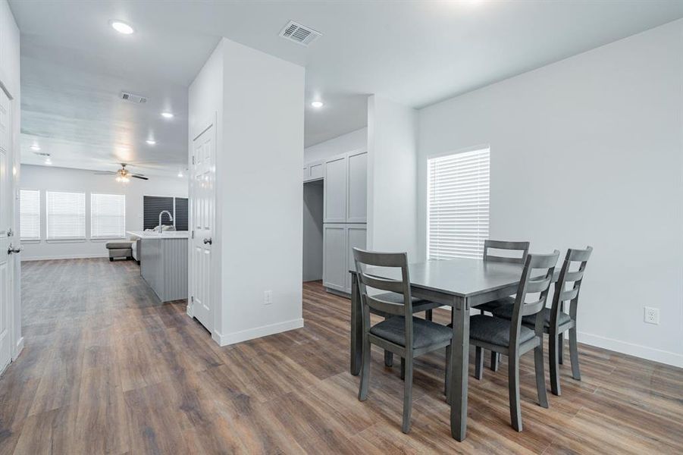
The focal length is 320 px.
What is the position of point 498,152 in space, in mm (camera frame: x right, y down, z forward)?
(1802, -866, 3707)

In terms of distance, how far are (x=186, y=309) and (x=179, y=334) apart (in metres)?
1.01

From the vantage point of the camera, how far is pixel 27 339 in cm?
303

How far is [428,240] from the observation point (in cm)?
448

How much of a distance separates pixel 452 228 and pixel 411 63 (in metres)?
2.07

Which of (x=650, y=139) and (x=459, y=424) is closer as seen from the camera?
(x=459, y=424)

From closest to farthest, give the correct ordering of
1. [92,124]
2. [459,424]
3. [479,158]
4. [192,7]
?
[459,424] → [192,7] → [479,158] → [92,124]

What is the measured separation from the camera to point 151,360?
8.57 ft

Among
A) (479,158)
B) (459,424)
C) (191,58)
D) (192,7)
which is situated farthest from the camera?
(479,158)

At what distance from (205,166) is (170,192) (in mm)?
9074

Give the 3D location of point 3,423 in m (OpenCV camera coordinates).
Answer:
(-1.87, 1.08, 1.78)

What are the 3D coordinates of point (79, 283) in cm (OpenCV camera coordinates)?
(-471, 100, 579)

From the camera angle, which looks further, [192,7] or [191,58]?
[191,58]

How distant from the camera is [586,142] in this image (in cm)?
305

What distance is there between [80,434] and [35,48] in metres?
3.52

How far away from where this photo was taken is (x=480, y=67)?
336cm

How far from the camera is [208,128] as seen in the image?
3223mm

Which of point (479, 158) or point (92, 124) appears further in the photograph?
point (92, 124)

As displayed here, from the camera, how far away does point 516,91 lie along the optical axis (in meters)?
3.55

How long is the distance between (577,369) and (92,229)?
39.4ft

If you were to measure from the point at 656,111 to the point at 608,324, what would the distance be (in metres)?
1.87

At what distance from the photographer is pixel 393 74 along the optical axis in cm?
357

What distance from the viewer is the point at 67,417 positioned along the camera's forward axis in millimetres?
1848
